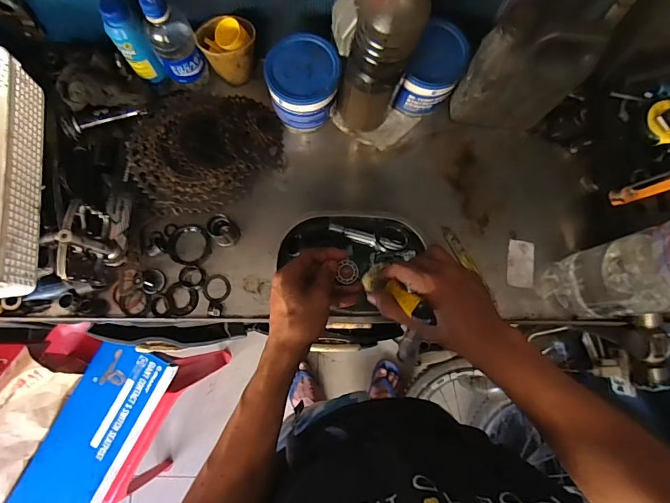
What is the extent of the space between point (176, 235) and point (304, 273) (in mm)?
232

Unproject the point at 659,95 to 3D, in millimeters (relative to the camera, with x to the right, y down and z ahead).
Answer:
(445, -215, 572)

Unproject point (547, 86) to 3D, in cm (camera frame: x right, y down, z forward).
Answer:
(26.9, -21.1, 52.2)

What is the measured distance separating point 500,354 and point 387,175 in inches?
12.41

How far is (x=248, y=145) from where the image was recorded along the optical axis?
1.945 feet

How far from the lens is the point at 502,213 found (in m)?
0.608

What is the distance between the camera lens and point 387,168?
2.039 feet

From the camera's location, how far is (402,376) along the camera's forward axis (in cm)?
131.3

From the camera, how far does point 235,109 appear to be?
23.67 inches

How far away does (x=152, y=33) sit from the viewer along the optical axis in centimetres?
51.0

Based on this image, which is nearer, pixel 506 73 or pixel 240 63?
pixel 506 73

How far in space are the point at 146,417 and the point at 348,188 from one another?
2.285ft

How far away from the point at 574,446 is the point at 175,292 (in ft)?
1.620

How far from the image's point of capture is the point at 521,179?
615mm

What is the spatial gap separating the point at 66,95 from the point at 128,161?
0.147 m

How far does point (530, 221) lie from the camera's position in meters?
0.604

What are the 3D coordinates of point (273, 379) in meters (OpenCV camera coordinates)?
(-0.063, 0.130, 0.407)

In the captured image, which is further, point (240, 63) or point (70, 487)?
point (70, 487)

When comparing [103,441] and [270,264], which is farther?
[103,441]

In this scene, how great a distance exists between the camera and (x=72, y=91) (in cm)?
56.0

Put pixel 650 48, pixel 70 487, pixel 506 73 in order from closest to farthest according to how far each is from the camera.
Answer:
pixel 506 73, pixel 650 48, pixel 70 487

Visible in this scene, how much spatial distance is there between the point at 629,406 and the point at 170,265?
3.801 feet

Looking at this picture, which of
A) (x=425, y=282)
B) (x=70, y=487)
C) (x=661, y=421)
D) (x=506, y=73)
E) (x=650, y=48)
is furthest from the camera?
(x=661, y=421)
